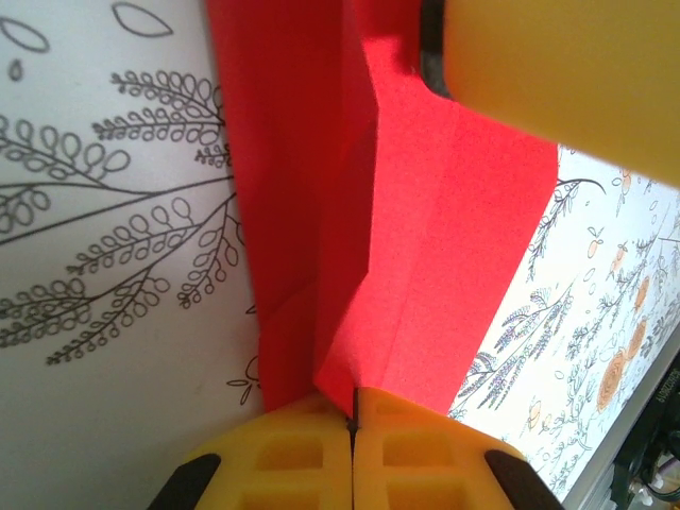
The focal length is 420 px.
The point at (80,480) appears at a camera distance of 61 millimeters.
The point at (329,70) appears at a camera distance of 67 millimeters.
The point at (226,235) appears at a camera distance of 68 millimeters.
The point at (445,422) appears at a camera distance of 71 millimeters.
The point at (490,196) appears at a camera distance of 98 millimeters.
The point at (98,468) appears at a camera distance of 63 millimeters.
